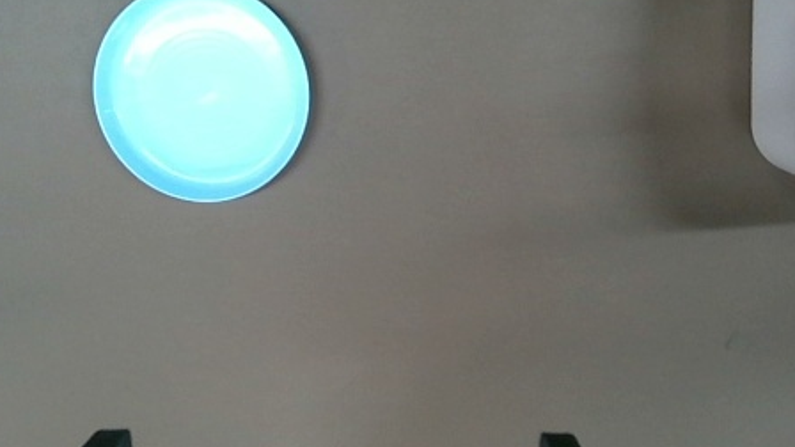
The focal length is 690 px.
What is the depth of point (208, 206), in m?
0.622
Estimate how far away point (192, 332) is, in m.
0.650
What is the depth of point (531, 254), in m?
0.620
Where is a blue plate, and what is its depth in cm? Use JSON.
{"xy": [201, 80], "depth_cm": 59.1}
